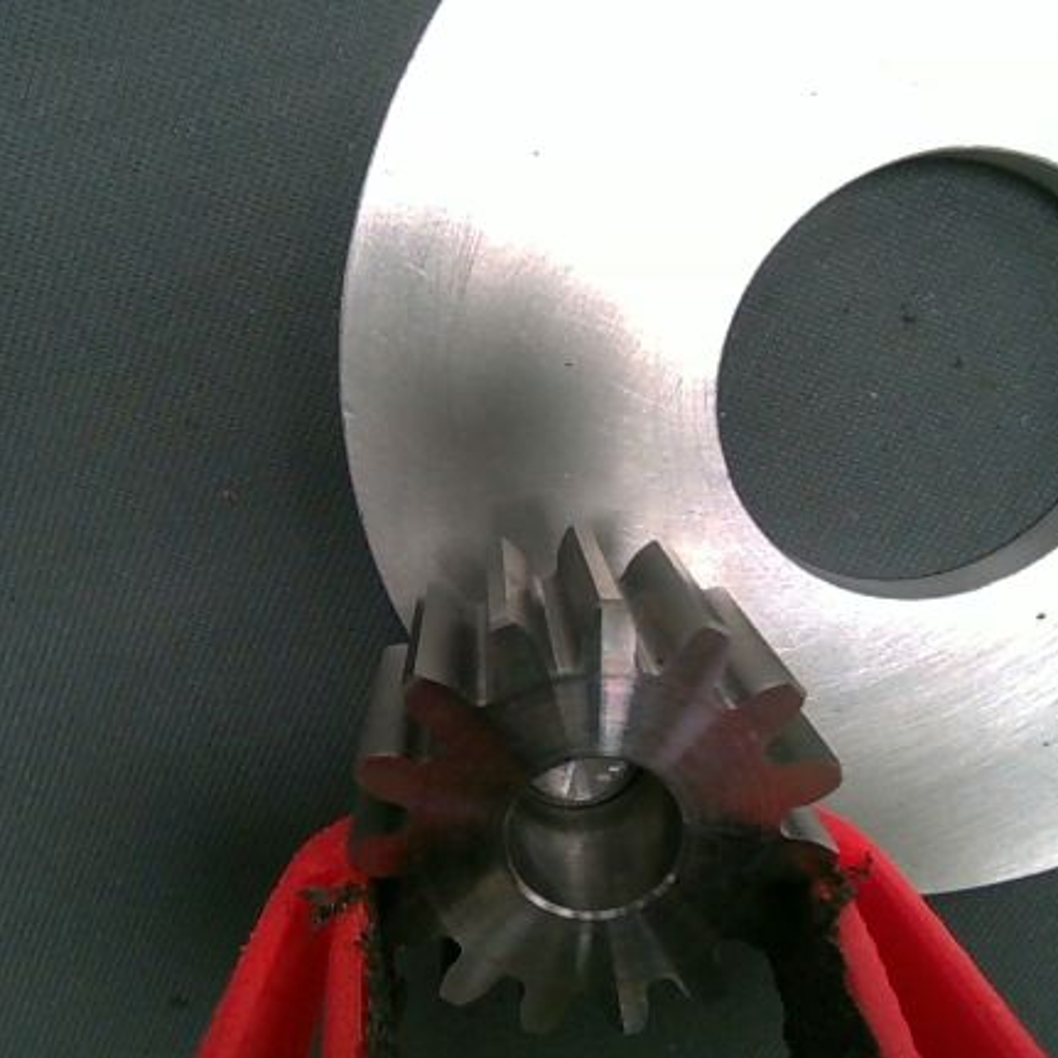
The direction from the steel planetary gear to the shiny silver disc in the image: down or up?
Answer: up
For grasp planning: is the width of the steel planetary gear less than 8 cm?
Answer: yep
